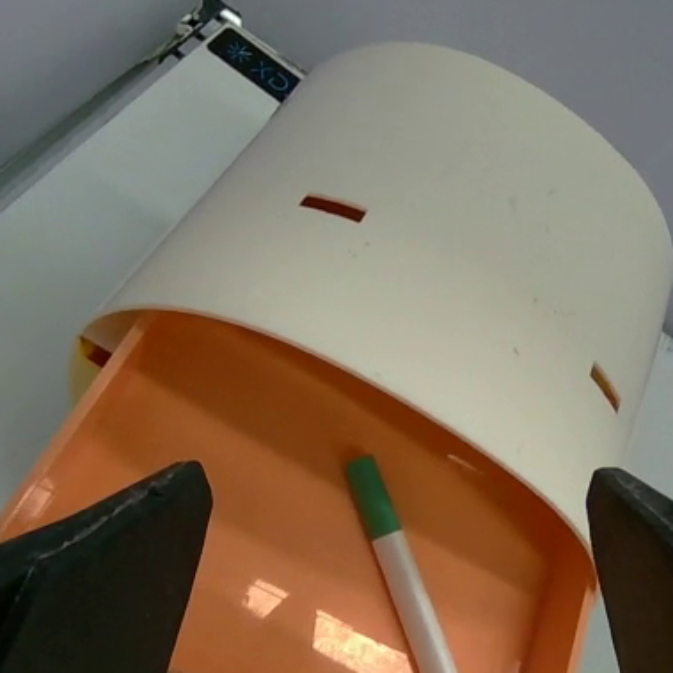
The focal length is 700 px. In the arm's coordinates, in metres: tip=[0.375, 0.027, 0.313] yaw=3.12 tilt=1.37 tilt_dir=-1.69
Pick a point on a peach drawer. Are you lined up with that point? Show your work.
Peach drawer: at (288, 654)
Spot straight below the gripper: (268, 581)
Gap right in the picture ≈ 0.009 m
Gap up in the picture ≈ -0.023 m
Picture right, in the arm's axes = (cos(yaw), sin(yaw)) = (cos(3.12), sin(3.12)) = (-1.000, 0.022)
Picture up, in the arm's axes = (-sin(yaw), cos(yaw)) = (-0.022, -1.000)
Move = gap right · picture right + gap up · picture up = 0.009 · (-1.000, 0.022) + (-0.023) · (-0.022, -1.000) = (-0.008, 0.023) m
Target = tip + move = (0.375, 0.027) + (-0.008, 0.023) = (0.367, 0.050) m
Distance to move = √((-0.008)² + 0.023²) = 0.024 m
Lined up (within 0.02 m)? 0.024 ≥ 0.02, so no
